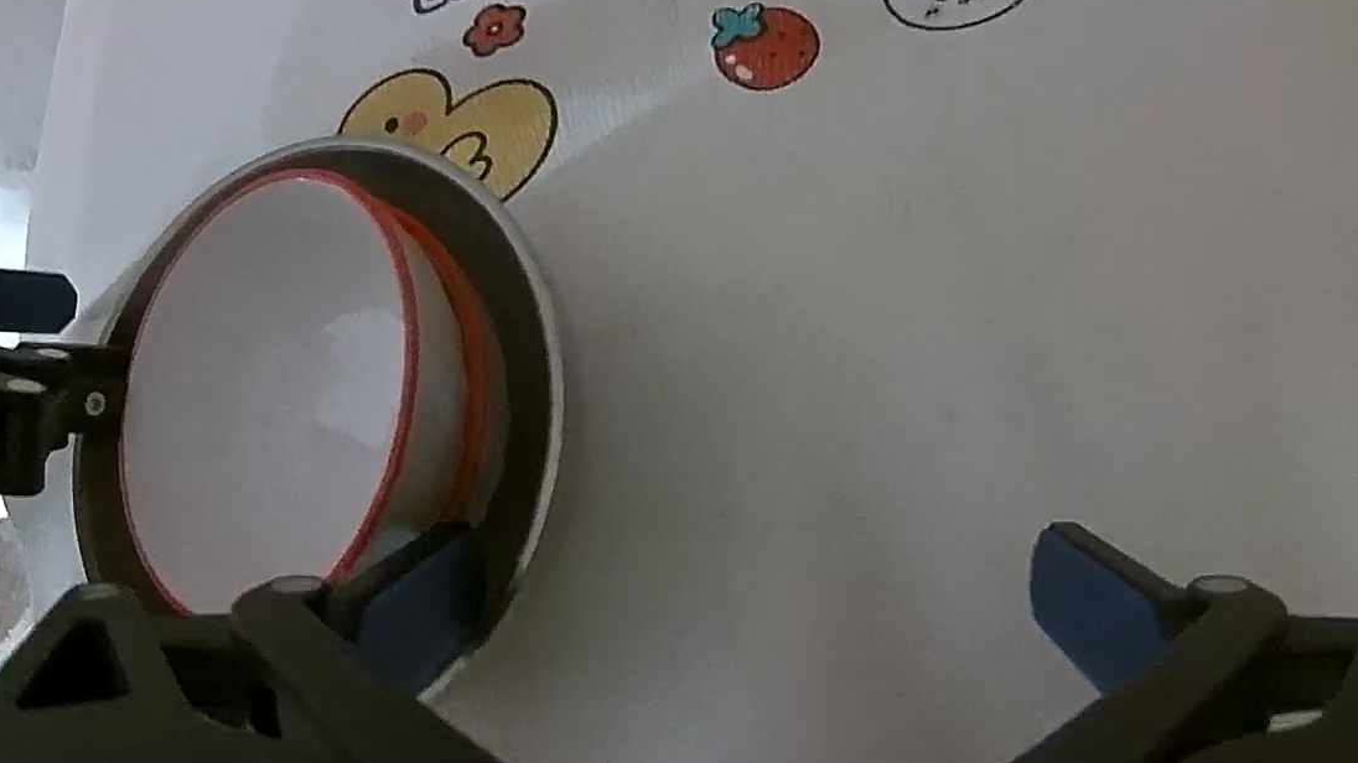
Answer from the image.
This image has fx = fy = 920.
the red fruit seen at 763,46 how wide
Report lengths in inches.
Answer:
Around 1.1 in across.
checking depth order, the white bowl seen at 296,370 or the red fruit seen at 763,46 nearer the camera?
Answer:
The closer one is the white bowl.
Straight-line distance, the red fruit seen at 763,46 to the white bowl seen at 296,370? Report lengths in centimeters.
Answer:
My estimate is 14.0 cm.
